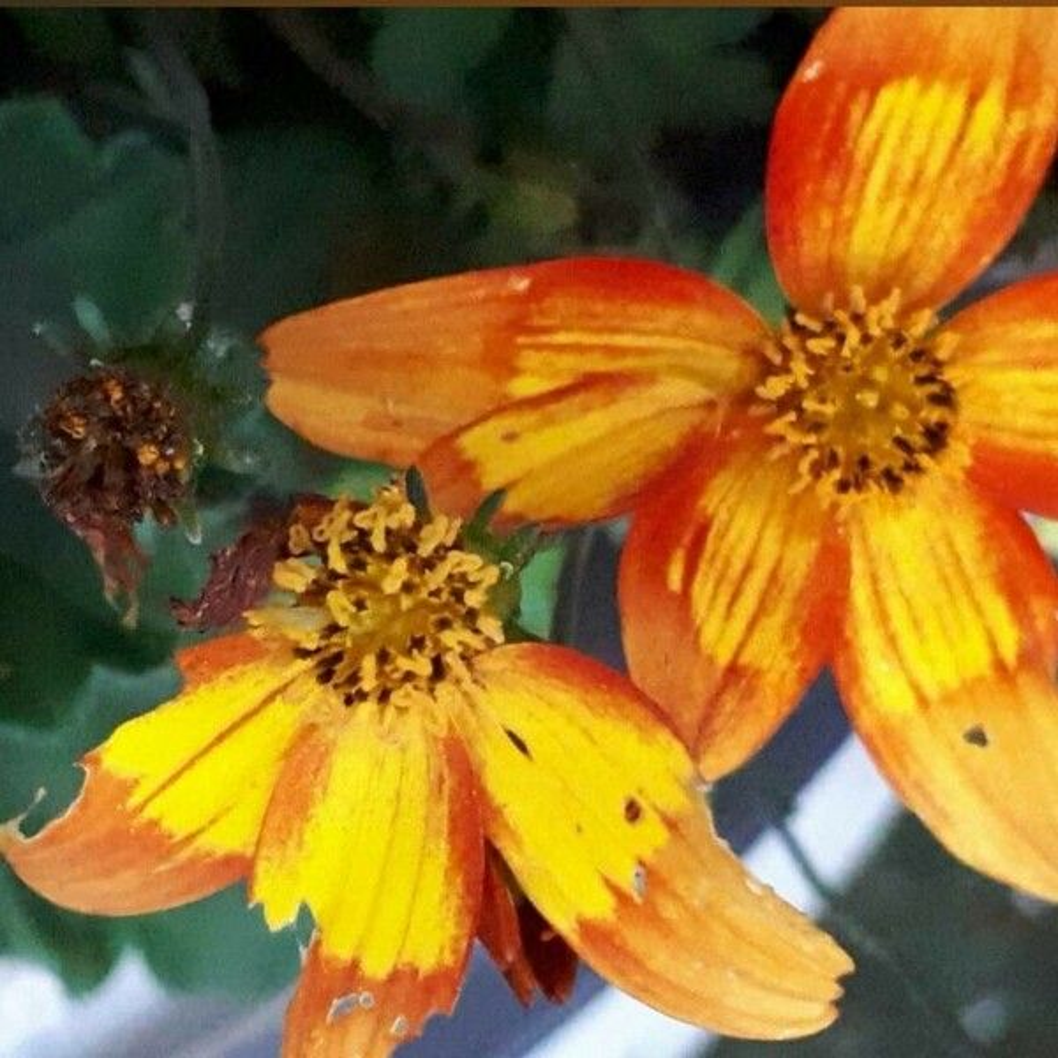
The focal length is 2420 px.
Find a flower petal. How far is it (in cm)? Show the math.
Position in the image: (494, 346)
Edge pixels: (272, 385), (748, 307)
Span in the image = sqrt((748 - 272)**2 + (385 - 307)**2) = 482 px
Actual span ~ 1.7 cm
Distance from the camera = focal length * actual span / span in the image = 2420 * 1.7 / 482 = 8.5 cm
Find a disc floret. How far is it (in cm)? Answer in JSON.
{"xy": [381, 600], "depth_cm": 8.9}
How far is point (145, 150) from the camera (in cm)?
8.9
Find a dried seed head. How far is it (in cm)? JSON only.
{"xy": [110, 464], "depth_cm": 8.8}
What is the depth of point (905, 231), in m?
0.086
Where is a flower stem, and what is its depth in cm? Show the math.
Position in the image: (198, 163)
Edge pixels: (163, 14), (205, 332)
Span in the image = sqrt((205 - 163)**2 + (332 - 14)**2) = 321 px
Actual span ~ 1.2 cm
Distance from the camera = focal length * actual span / span in the image = 2420 * 1.2 / 321 = 9.0 cm
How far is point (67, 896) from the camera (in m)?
0.091
